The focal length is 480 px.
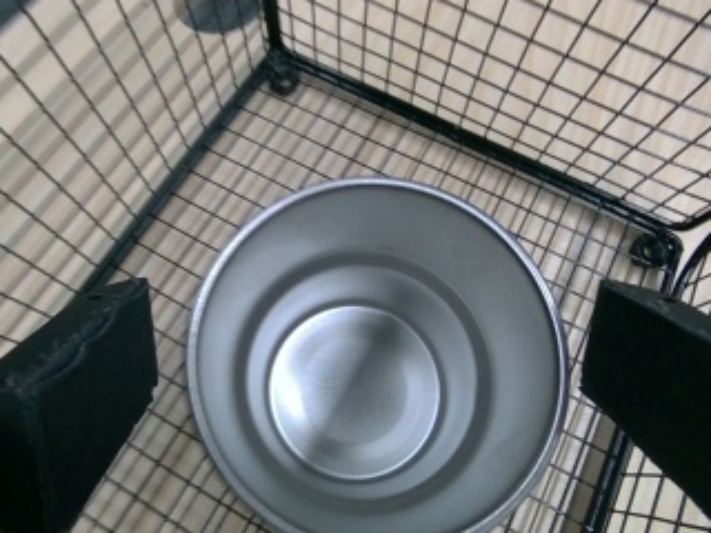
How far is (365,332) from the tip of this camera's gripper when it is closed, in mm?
19

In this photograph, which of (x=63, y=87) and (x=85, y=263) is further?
(x=63, y=87)

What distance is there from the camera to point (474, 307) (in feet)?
0.394

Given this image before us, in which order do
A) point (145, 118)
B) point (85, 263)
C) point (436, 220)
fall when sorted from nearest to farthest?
point (436, 220)
point (85, 263)
point (145, 118)

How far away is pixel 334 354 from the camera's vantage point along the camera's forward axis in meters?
0.127

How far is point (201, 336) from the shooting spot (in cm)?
9.9

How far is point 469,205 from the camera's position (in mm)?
112

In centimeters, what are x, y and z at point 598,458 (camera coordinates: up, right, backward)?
(-7.0, 8.8, -18.0)

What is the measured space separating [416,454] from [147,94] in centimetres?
21.0

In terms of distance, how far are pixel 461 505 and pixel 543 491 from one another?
102 mm

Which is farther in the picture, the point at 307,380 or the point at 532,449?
the point at 307,380

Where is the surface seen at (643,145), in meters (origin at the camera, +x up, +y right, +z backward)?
(0.058, 0.138, -0.239)

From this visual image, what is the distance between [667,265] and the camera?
0.679 ft

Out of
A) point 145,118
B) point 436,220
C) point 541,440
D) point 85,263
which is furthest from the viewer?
point 145,118

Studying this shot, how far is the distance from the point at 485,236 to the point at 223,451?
7.3 centimetres

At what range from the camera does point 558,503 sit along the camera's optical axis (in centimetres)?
17.6

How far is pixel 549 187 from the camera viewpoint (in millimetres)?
224

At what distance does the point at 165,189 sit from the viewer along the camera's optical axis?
0.212 m

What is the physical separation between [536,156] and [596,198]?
0.114ft

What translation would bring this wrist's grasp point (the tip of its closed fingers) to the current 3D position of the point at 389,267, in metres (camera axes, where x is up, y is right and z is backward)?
(0.007, 0.006, -0.015)

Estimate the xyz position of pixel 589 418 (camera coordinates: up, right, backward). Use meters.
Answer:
(-0.058, 0.088, -0.187)

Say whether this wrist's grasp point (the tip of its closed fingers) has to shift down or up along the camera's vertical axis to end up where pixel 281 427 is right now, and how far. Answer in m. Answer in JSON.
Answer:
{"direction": "down", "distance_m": 0.033}

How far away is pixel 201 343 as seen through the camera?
99mm

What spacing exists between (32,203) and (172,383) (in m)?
0.107

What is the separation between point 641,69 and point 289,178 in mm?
191

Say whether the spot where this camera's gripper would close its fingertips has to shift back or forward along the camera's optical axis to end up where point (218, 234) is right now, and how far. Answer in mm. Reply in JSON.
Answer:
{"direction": "forward", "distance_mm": 95}

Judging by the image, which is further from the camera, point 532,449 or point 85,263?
point 85,263
